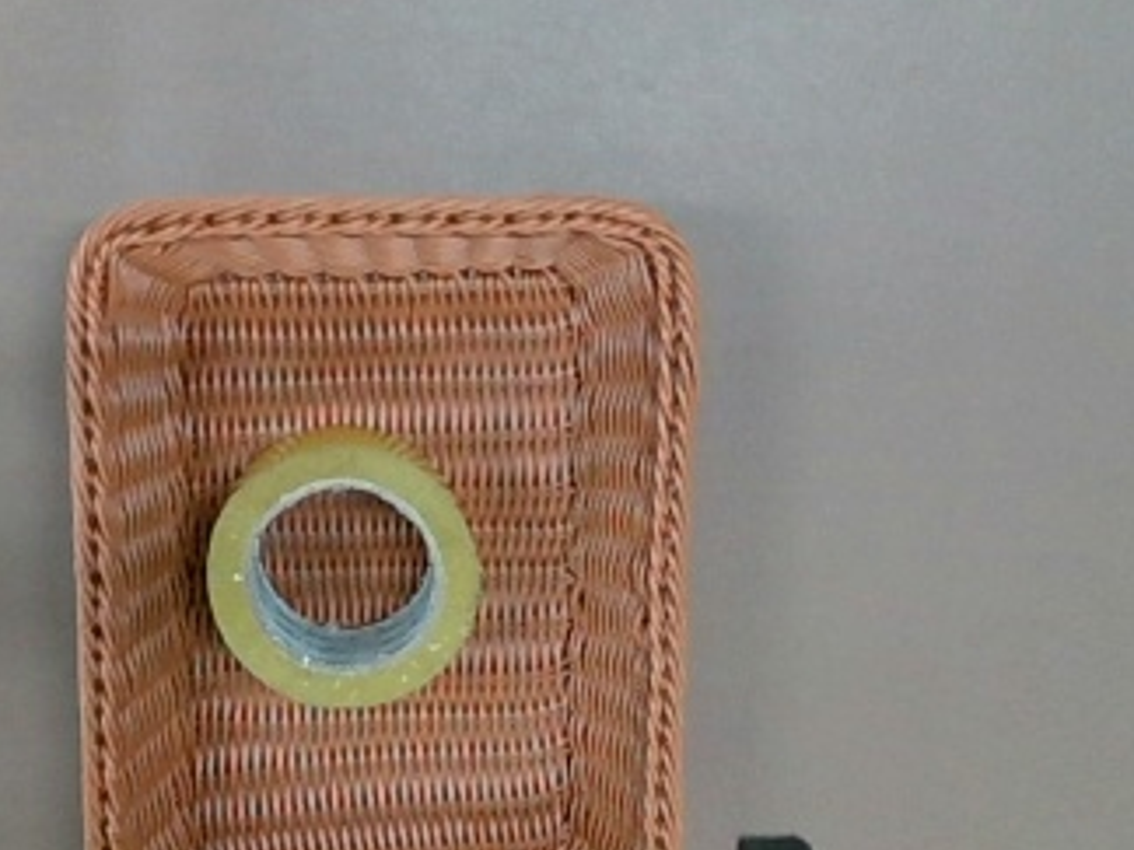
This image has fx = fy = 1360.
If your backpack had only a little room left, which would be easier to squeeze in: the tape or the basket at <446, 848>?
the tape
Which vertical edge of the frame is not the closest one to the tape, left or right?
right
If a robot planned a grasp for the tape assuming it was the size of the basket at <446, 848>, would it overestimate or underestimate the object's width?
overestimate
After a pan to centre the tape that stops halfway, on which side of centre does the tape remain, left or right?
left
